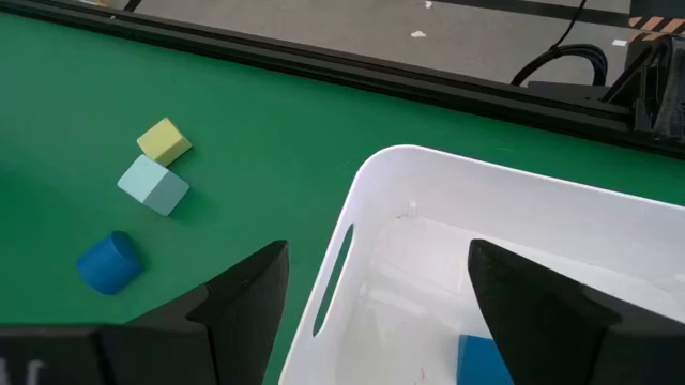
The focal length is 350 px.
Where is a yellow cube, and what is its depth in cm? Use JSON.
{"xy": [164, 140], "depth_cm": 27.4}
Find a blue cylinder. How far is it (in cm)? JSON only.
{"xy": [108, 262], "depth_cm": 23.7}
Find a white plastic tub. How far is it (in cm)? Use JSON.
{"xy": [450, 246], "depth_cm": 22.3}
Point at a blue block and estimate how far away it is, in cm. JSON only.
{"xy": [478, 358], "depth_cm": 19.1}
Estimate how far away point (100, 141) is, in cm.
30.2
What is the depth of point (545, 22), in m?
1.30
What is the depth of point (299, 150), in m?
0.27
